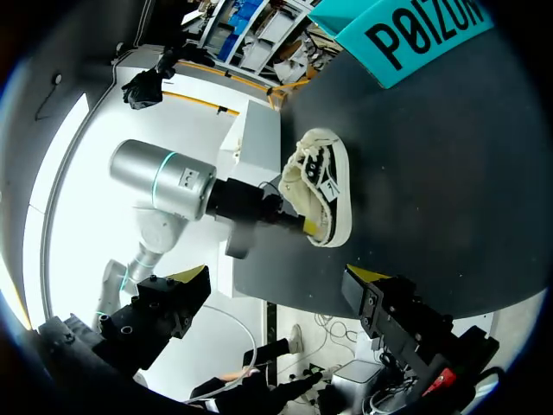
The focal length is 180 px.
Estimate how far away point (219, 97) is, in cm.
181.0
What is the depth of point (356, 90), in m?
0.33
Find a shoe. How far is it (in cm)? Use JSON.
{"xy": [314, 183], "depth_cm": 29.6}
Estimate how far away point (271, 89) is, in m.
1.84
